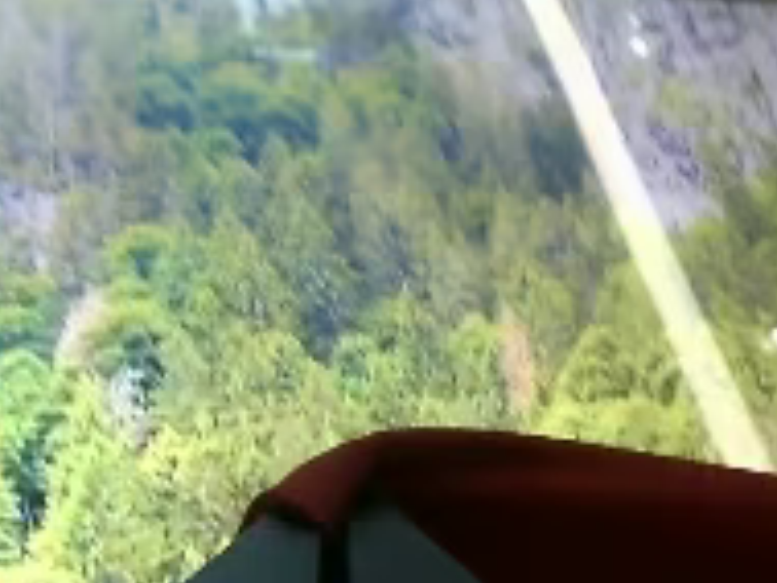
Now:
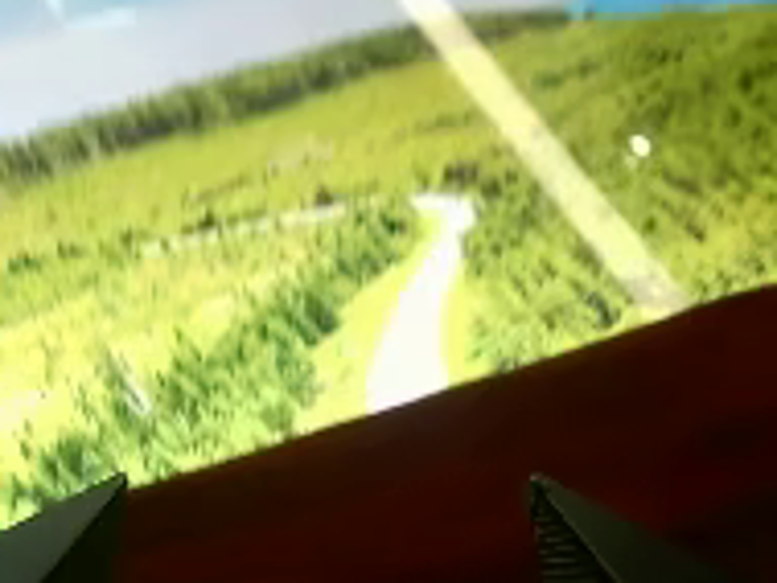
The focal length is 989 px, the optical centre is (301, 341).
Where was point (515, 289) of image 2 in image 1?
out of view
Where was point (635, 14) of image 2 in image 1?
out of view
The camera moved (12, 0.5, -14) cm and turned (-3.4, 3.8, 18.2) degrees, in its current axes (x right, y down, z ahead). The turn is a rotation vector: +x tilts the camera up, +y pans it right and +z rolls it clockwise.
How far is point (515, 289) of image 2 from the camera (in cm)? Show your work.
In image 1: out of view, so can't triangulate
Depth by eye ≈ 64.8 cm
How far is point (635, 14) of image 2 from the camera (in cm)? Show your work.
In image 1: out of view, so can't triangulate
Depth by eye ≈ 80.5 cm
